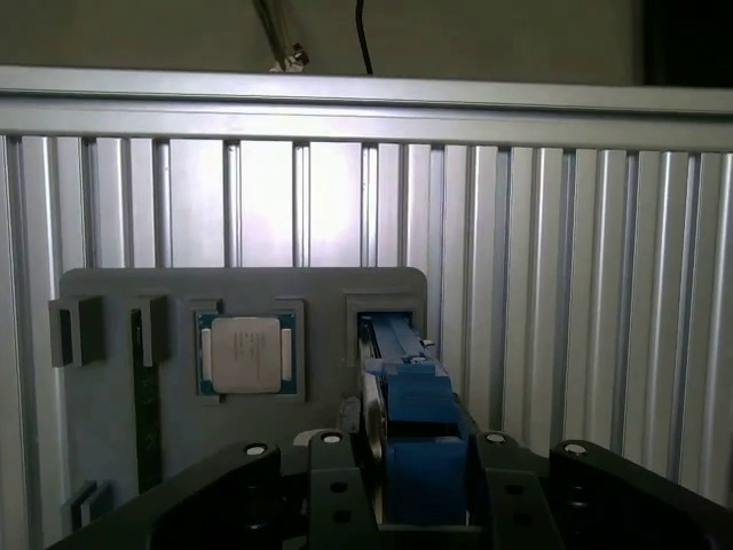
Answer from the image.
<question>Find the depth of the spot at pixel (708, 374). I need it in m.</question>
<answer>0.290 m</answer>
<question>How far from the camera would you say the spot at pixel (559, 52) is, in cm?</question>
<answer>103.3 cm</answer>
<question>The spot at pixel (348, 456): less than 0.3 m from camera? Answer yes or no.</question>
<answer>Yes</answer>
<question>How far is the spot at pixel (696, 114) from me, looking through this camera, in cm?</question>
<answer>27.5 cm</answer>
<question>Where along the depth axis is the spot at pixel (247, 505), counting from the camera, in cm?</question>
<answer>10.0 cm</answer>
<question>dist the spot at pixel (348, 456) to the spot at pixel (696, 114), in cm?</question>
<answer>30.4 cm</answer>
